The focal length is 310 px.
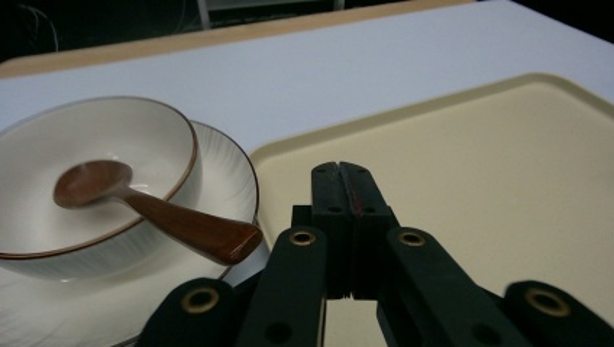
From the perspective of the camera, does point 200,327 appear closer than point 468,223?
Yes

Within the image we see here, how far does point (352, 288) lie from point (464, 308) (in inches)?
1.40

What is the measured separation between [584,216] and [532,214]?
45 mm

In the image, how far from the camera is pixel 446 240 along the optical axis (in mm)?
213

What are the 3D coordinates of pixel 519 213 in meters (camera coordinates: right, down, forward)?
(0.160, 0.030, 0.233)

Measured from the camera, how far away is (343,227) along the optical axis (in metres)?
0.080

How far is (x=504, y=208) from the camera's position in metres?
0.234

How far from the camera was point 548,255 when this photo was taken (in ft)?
0.694

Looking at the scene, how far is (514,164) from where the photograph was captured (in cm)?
26.9

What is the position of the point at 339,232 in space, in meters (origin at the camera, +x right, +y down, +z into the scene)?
(0.009, 0.015, 0.080)

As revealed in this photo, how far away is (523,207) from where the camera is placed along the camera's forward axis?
23.7 centimetres

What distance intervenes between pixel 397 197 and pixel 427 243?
0.172 m

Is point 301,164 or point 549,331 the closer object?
point 549,331

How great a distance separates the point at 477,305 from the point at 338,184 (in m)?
0.051

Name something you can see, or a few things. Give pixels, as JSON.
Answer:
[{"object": "spoon handle", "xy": [196, 232]}]

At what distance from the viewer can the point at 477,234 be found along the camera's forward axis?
0.217 meters

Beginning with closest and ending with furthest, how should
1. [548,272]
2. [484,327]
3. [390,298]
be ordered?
[484,327] → [390,298] → [548,272]

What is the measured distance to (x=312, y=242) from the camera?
0.072m
